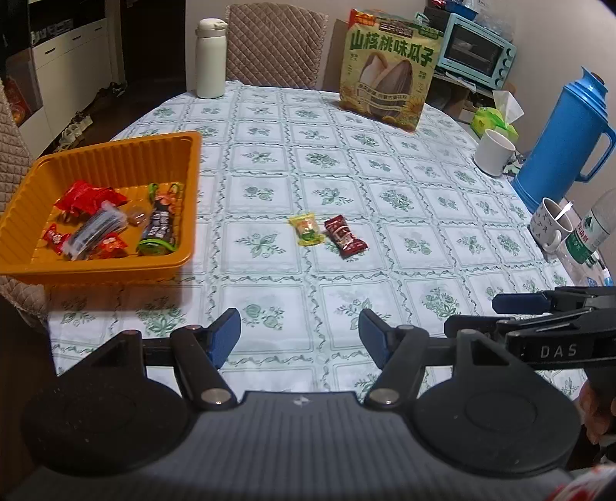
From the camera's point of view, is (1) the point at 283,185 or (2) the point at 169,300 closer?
(2) the point at 169,300

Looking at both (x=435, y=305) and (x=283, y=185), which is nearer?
(x=435, y=305)

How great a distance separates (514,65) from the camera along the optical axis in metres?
0.941

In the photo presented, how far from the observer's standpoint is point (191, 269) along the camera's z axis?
286 millimetres

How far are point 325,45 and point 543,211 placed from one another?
123.9 centimetres

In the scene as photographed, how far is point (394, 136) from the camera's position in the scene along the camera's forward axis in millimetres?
556

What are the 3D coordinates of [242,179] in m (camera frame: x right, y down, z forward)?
(-0.081, -0.090, 0.388)

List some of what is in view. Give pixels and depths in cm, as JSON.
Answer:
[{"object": "dark bar", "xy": [159, 227], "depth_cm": 29.3}, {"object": "yellow candy", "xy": [307, 229], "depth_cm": 32.9}, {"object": "dark red candy", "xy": [343, 236], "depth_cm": 32.9}, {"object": "orange tray", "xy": [126, 147], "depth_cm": 31.6}, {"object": "white bottle", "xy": [209, 58], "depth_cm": 49.5}, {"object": "table", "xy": [385, 185], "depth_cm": 42.8}]

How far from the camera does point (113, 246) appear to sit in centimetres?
26.5

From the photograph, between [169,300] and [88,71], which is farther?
[88,71]

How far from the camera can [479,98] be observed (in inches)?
43.79

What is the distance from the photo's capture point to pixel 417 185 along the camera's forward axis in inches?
17.40

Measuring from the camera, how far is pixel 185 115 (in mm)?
502

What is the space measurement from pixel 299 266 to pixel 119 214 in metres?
0.222

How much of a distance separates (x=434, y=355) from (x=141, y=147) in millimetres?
387

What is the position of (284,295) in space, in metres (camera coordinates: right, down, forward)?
(-0.016, 0.052, 0.282)

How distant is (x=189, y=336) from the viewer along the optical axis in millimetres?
91

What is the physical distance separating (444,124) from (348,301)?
0.655 m
